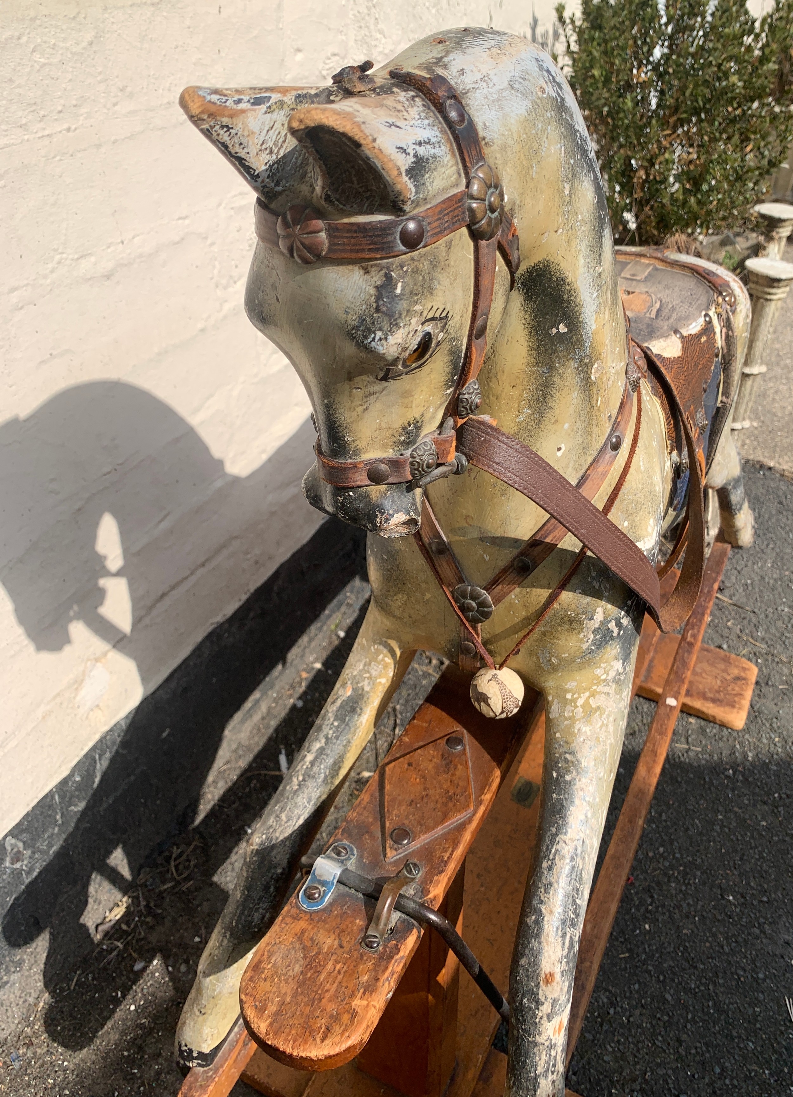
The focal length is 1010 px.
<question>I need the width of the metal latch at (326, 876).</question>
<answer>The true width of the metal latch at (326, 876) is 0.019m.</answer>
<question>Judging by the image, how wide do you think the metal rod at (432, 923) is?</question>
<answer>The metal rod at (432, 923) has a width of 0.011m.</answer>
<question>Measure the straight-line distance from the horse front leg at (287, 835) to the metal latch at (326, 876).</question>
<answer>Between the horse front leg at (287, 835) and the metal latch at (326, 876), the distance is 0.070m.</answer>
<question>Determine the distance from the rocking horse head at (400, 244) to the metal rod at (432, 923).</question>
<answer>The distance from the rocking horse head at (400, 244) to the metal rod at (432, 923) is 0.420m.</answer>
